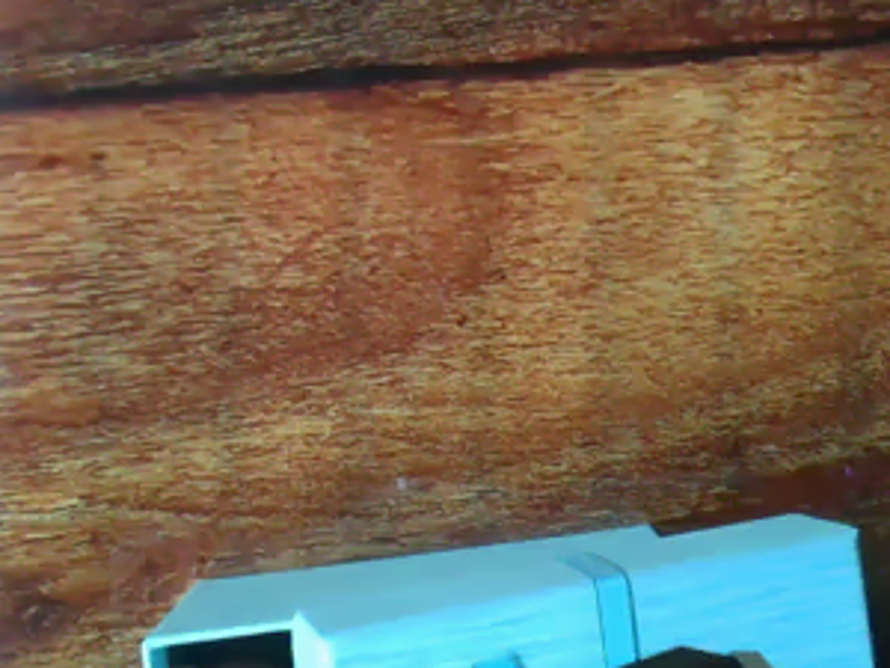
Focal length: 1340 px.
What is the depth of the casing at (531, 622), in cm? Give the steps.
True size ≈ 19.1 cm
Edges: (140, 651), (865, 598)
Size in the image = √((865 − 140)² + (651 − 598)²) = 727 px
Depth = focal length × true size ÷ size in the image = 1340 × 19.1 ÷ 727 = 35.2 cm
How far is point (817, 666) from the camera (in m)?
0.358
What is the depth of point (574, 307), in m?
0.426
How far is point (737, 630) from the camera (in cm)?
35.3
